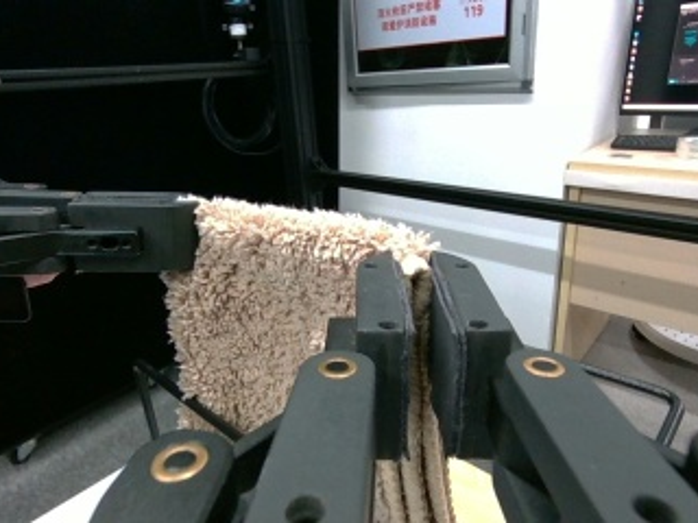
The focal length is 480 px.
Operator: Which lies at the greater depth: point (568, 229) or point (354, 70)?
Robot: Point (354, 70).
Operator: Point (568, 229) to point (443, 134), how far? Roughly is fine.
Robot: 45 centimetres.
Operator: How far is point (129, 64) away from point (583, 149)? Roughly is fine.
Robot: 119 centimetres.
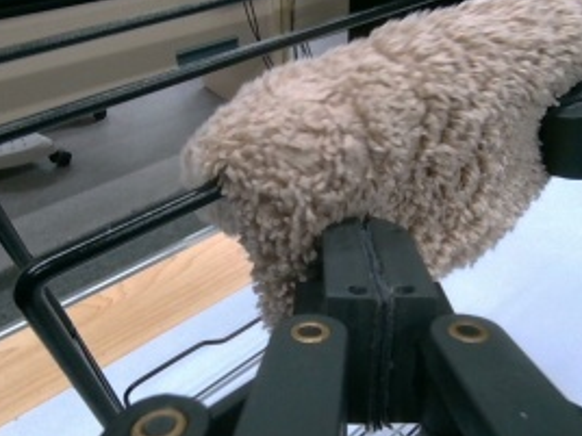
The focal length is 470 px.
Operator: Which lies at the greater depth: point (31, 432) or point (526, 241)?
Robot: Point (526, 241).
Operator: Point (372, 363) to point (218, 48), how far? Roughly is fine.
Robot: 151 centimetres.
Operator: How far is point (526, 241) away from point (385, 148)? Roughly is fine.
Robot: 42 centimetres.
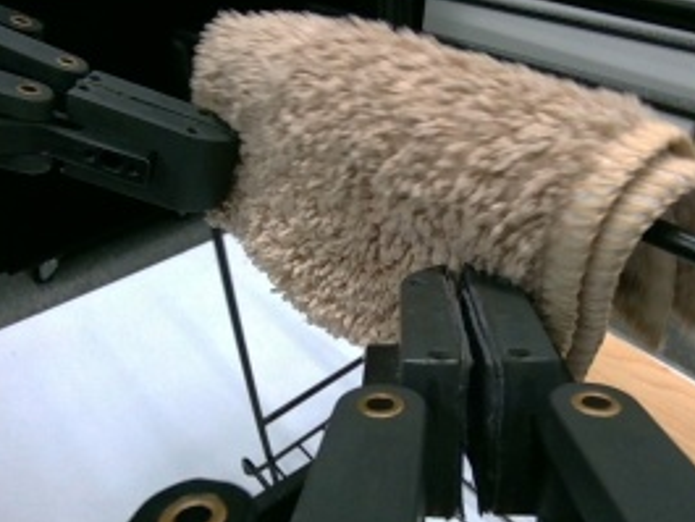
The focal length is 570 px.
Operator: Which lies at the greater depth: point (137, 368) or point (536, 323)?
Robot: Point (137, 368).
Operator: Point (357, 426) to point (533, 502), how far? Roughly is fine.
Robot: 3 centimetres.
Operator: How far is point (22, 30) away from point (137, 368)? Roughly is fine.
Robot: 31 centimetres.
